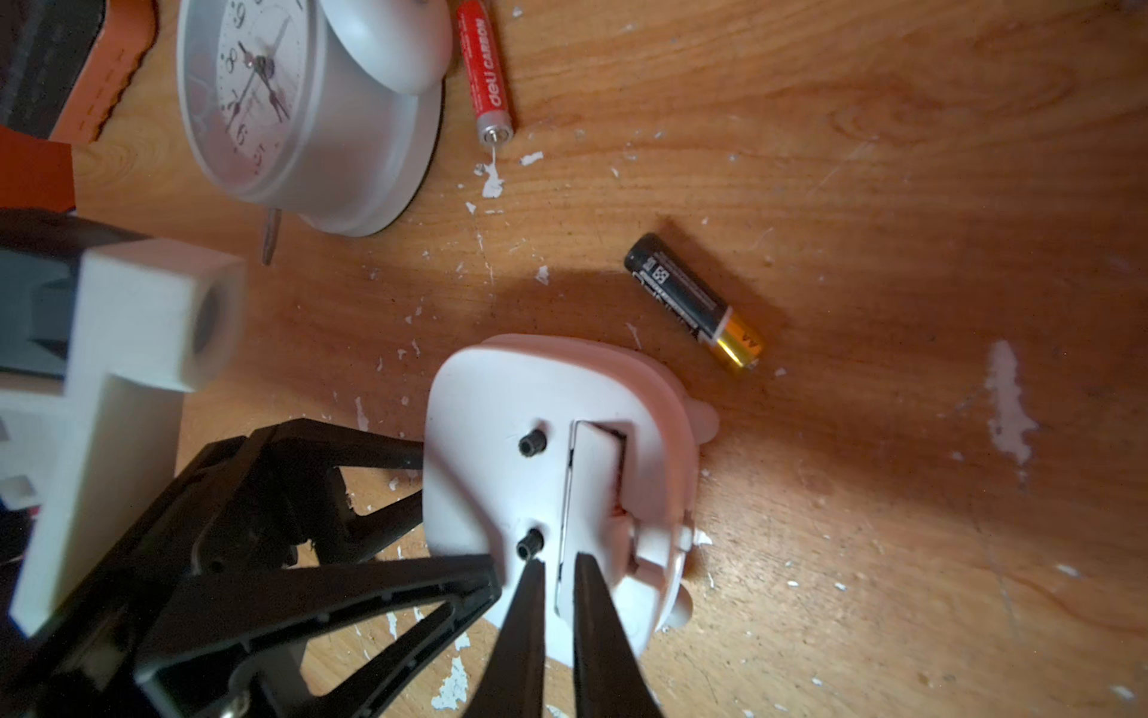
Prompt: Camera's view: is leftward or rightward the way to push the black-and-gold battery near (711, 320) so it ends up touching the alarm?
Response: leftward

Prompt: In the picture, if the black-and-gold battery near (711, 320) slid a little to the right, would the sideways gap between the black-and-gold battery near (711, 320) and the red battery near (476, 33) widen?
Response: yes

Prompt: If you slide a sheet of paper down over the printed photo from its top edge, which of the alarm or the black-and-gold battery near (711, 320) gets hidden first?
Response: the alarm

